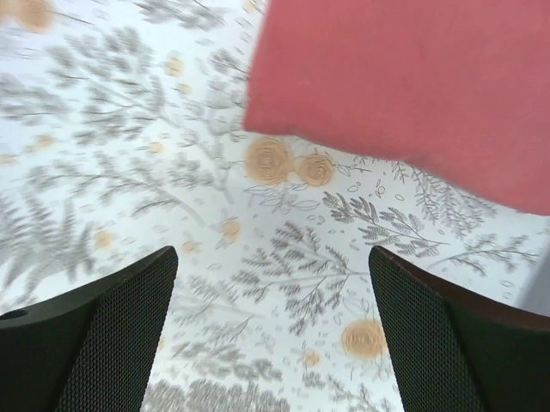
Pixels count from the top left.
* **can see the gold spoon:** no
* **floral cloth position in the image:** (x=129, y=137)
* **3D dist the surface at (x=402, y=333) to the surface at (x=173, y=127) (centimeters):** 24
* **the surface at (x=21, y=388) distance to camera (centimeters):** 6
